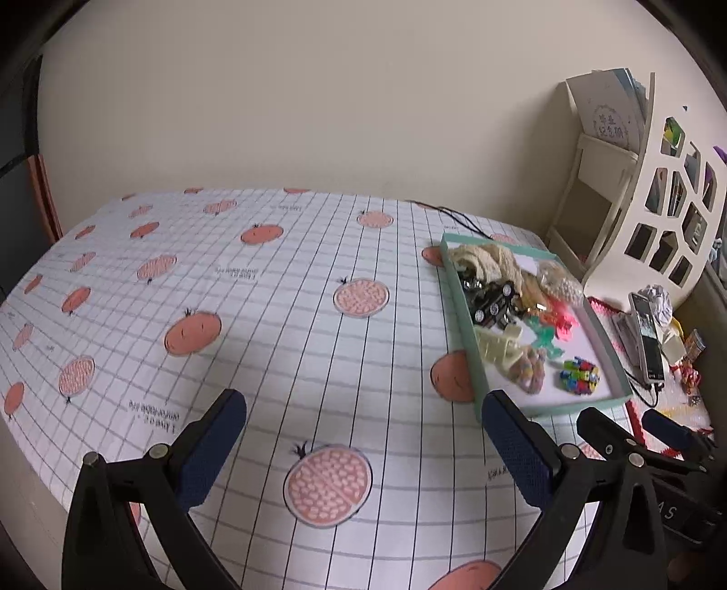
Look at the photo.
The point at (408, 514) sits 0.164 meters from the camera.
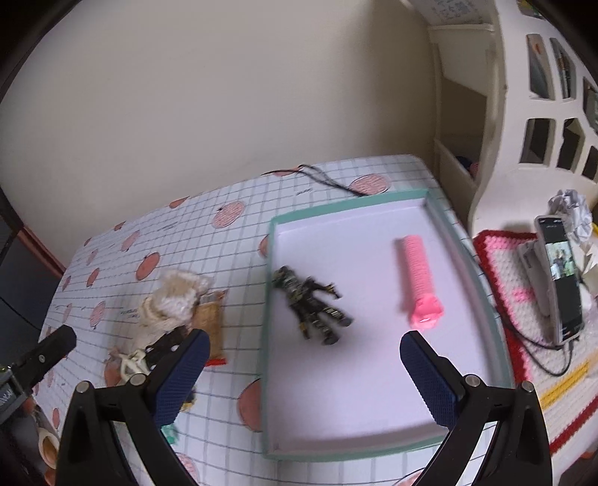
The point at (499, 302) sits 0.195 meters from the camera.
